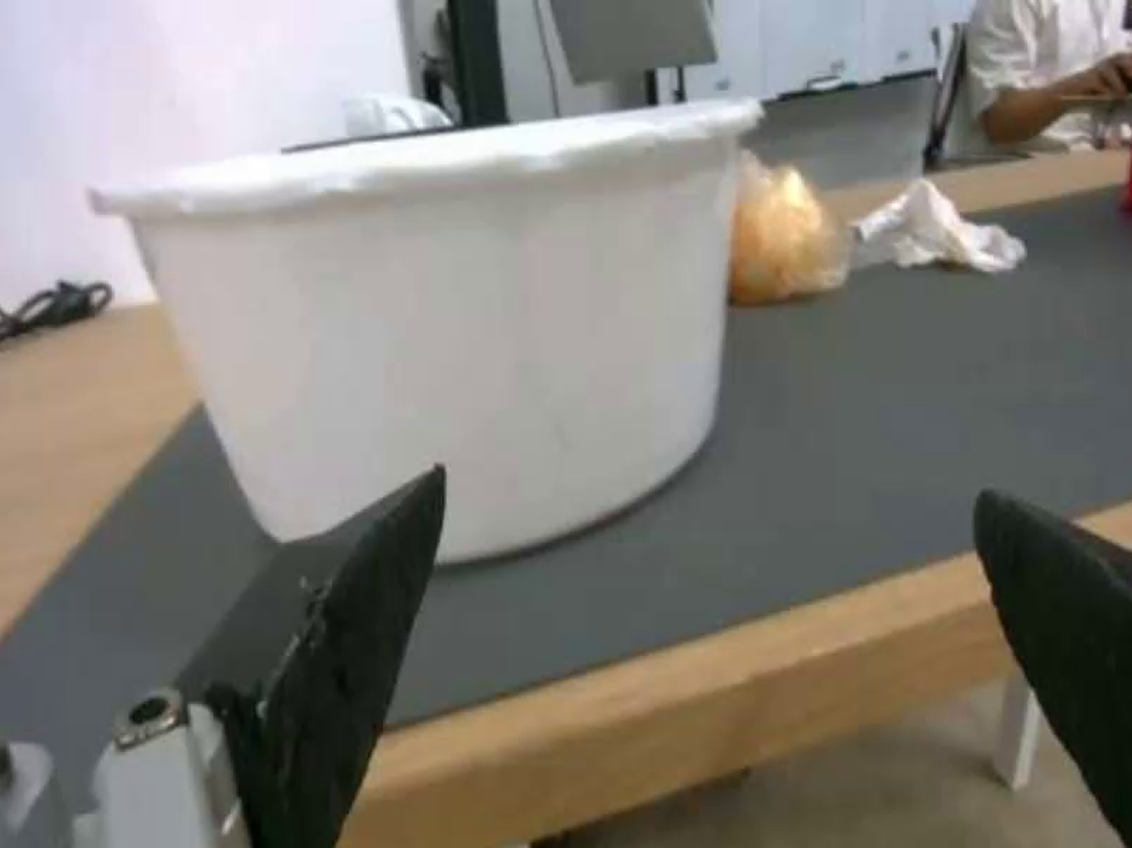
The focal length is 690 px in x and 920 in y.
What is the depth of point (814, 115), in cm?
296.7
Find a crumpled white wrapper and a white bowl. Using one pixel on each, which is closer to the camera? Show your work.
Crumpled white wrapper: pixel (939, 229), depth ≈ 46.8 cm
White bowl: pixel (441, 324), depth ≈ 18.4 cm
Compare the depths: 18.4 < 46.8
Answer: white bowl
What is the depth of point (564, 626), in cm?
20.0
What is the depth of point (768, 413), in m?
0.298
